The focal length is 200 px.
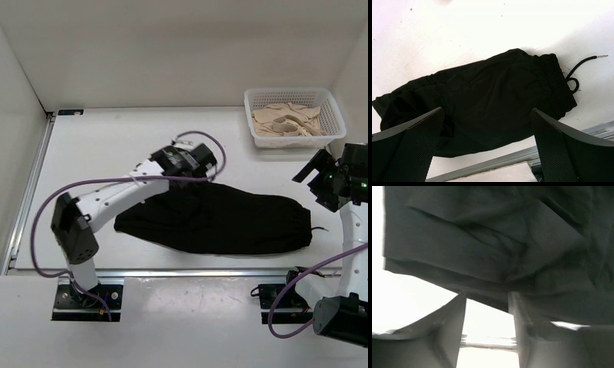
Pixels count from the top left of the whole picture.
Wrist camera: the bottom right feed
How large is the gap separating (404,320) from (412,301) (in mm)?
49

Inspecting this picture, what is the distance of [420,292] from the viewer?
0.349 meters

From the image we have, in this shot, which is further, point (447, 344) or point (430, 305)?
point (430, 305)

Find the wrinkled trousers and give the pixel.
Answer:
[489,225]

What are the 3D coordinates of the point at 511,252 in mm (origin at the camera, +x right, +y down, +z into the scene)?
(25, -34, 269)

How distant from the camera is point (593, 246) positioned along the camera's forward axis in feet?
0.804

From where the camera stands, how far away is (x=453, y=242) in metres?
0.281

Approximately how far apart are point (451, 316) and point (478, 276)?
0.602 feet

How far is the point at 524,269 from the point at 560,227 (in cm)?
7.3

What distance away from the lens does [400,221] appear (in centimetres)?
30.0

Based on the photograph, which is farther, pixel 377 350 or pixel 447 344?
pixel 447 344

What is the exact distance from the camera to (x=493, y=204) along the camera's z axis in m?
0.250

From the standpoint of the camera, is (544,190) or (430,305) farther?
(430,305)

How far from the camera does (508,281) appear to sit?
0.287 metres

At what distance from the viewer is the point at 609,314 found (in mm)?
271

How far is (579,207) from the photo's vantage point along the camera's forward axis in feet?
0.754

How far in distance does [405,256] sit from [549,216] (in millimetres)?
229

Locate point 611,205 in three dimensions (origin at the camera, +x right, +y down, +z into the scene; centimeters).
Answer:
(13.9, -8.4, 22.7)
